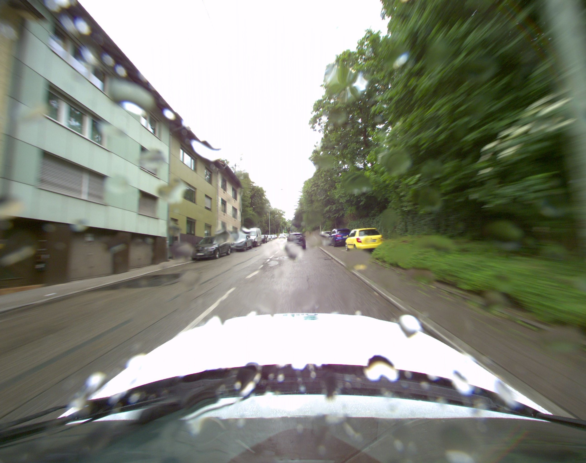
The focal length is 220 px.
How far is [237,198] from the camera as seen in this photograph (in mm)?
32000

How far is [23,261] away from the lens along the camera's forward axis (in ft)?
24.1

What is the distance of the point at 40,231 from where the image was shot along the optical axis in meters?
7.84

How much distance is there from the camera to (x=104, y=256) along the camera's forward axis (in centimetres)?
1036

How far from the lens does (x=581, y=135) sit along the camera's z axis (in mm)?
2729

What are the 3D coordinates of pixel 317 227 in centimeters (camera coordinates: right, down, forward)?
(519, -70, 5582)

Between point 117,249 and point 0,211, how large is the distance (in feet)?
14.8

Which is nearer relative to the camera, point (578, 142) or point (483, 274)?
point (578, 142)

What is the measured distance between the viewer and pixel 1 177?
21.7 ft

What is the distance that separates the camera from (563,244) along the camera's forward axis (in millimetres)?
5087

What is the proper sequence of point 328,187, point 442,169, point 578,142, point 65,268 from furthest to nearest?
point 328,187 → point 65,268 → point 442,169 → point 578,142

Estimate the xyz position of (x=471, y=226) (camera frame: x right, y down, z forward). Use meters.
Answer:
(6.27, -0.13, 7.87)

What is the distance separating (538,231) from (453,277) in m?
1.57

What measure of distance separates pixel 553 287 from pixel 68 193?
14071 millimetres

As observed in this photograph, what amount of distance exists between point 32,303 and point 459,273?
10.3 metres

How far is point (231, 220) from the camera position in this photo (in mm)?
28898

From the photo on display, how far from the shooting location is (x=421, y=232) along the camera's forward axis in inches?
410

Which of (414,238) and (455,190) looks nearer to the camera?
(455,190)

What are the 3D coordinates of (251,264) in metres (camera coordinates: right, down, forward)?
(-2.31, 1.70, 10.97)

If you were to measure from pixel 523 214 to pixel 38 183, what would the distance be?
13490 mm

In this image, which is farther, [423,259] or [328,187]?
[328,187]

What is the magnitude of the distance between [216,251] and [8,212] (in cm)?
950

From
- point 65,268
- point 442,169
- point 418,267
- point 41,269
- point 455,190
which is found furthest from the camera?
point 65,268
